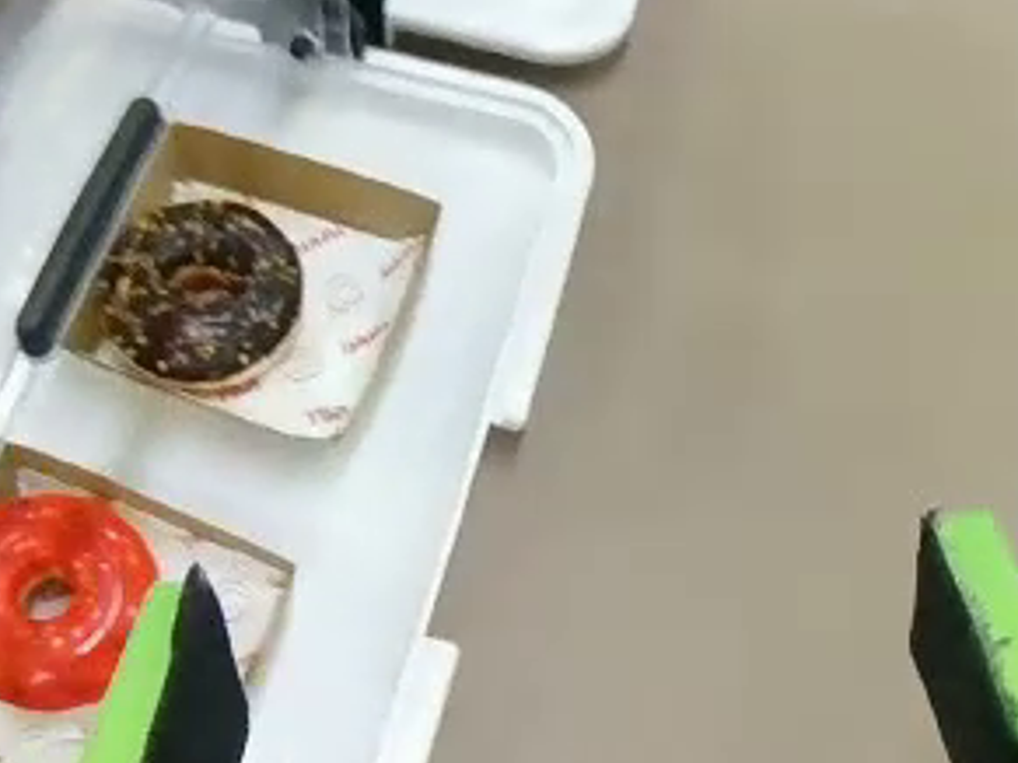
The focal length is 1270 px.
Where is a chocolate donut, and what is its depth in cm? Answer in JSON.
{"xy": [201, 288], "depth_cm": 56.3}
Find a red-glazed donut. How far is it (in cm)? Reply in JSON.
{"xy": [54, 547], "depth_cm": 47.9}
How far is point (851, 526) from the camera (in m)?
0.540
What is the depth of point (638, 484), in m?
0.547
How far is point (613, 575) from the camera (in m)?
0.524
